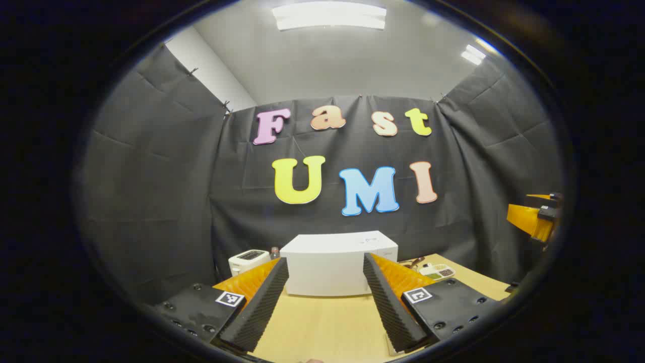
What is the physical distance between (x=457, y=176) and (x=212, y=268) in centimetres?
195.4

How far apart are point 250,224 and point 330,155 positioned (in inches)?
29.14

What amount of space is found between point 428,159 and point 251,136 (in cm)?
137.2

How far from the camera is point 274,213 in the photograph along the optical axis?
3.126 ft

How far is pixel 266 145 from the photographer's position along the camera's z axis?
1.11m

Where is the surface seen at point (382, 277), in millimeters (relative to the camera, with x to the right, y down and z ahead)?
(44, 78, 95)

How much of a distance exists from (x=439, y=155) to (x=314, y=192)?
101.0cm

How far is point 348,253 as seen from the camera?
51.7 cm

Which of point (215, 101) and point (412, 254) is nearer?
point (412, 254)

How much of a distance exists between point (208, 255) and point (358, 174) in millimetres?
1205

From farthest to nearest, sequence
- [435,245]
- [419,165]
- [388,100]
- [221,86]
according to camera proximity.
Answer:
[221,86] → [388,100] → [419,165] → [435,245]

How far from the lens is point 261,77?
1.99m

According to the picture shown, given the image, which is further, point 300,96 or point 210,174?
point 300,96

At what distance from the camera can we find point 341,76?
2011 mm

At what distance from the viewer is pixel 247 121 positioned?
46.55 inches

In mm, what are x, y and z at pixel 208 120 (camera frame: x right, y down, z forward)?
(-939, -592, 979)

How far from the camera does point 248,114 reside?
3.964 feet

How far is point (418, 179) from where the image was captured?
965 mm

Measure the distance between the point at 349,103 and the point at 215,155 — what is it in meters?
1.20

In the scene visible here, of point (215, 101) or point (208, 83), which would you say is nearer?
point (215, 101)

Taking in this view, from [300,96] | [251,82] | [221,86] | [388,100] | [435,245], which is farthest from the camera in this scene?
[300,96]

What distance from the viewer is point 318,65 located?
181.0cm

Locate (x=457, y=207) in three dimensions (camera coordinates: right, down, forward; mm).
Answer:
(983, 192, 860)
